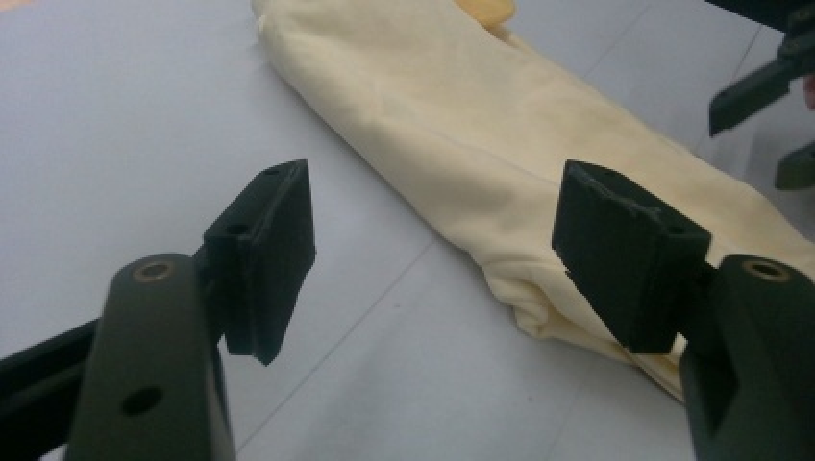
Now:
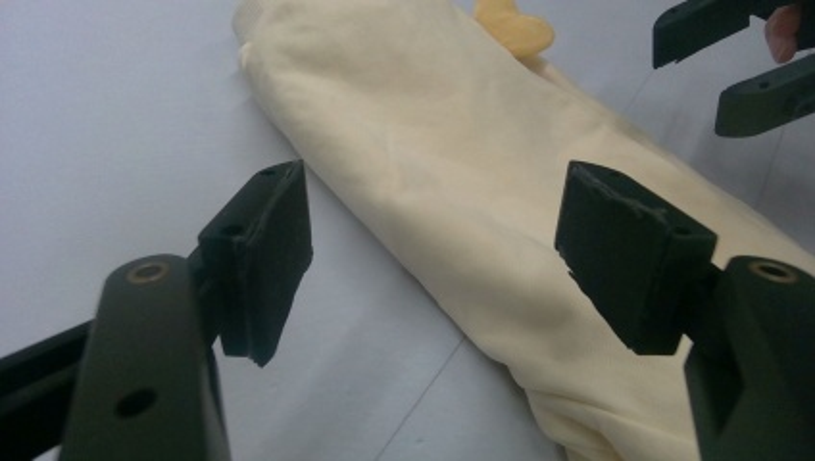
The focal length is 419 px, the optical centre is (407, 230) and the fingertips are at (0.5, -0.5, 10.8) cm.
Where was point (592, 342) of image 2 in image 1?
[528, 217]
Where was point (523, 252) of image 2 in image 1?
[477, 156]
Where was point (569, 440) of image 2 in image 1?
[514, 297]
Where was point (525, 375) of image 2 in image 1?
[479, 249]
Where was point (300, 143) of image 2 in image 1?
[305, 86]
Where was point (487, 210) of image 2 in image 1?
[454, 135]
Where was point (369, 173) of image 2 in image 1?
[359, 103]
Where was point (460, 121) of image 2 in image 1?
[434, 72]
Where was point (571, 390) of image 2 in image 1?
[513, 252]
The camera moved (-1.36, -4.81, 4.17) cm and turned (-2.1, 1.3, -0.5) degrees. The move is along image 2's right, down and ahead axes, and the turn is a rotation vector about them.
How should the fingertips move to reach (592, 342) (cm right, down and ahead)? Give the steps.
In image 1: (528, 217)
Lens distortion: small
Corrected for the turn = (528, 217) rotated by (2.1, -1.3, 0.5) degrees = (518, 203)
Disparity in y = 203 − 342 = -139 px
Pixels from centre = 203 − 230 = -27 px
Depth = (focal length × move down − pixels from centre × move ahead) / disparity = (419 × (-4.81) − (-27) × 4.17) / (-139) = (-2015.39 − (-112.59)) / (-139) = -1902.8 / (-139) = 13.7 cm
Right of the camera = (x − centre x) × depth / focal length = (592 − 407) × 13.7 / 419 = 6.0 cm
Down from the camera = (y − centre y) × depth / focal length = (342 − 230) × 13.7 / 419 = 3.7 cm
Offset = (right, down, depth) − fingertips = (6.0, 3.7, 13.7) − (0.5, -0.5, 10.8) = (5.5, 4.2, 2.9) cm
Between the fingers? no
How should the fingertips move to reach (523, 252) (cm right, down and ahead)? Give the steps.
In image 1: (477, 156)
Lens distortion: small
Corrected for the turn = (477, 156) rotated by (2.1, -1.3, 0.5) degrees = (468, 141)
Disparity in y = 141 − 252 = -111 px
Pixels from centre = 141 − 230 = -89 px
Depth = (focal length × move down − pixels from centre × move ahead) / disparity = (419 × (-4.81) − (-89) × 4.17) / (-111) = (-2015.39 − (-371.13)) / (-111) = -1644.26 / (-111) = 14.8 cm
Right of the camera = (x − centre x) × depth / focal length = (523 − 407) × 14.8 / 419 = 4.1 cm
Down from the camera = (y − centre y) × depth / focal length = (252 − 230) × 14.8 / 419 = 0.8 cm
Offset = (right, down, depth) − fingertips = (4.1, 0.8, 14.8) − (0.5, -0.5, 10.8) = (3.6, 1.3, 4.0) cm
Between the fingers? no
